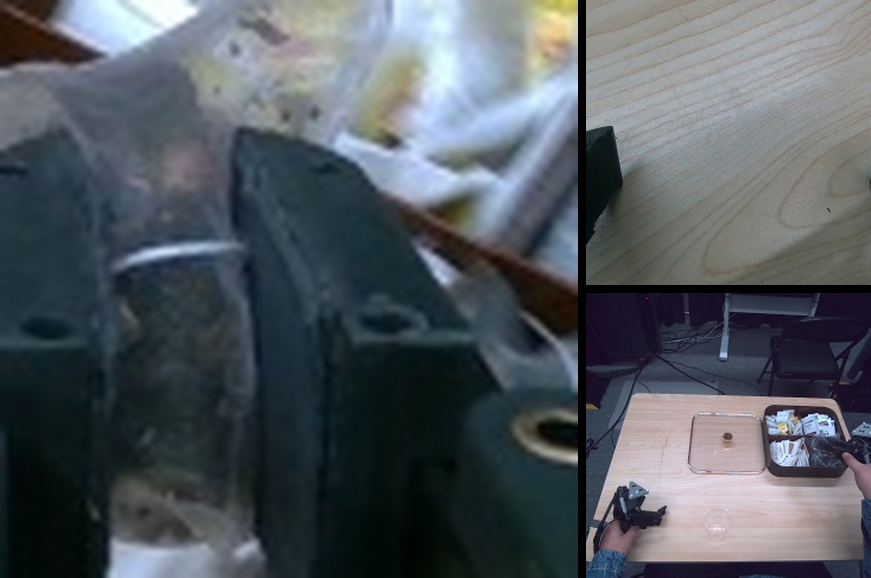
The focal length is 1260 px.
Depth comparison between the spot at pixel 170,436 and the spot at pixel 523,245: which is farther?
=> The spot at pixel 523,245
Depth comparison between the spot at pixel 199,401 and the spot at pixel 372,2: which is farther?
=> The spot at pixel 372,2
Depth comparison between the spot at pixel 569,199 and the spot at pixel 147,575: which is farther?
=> The spot at pixel 569,199
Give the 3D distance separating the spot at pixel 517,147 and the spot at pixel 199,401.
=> 18.6 centimetres
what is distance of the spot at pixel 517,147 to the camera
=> 27.2 centimetres
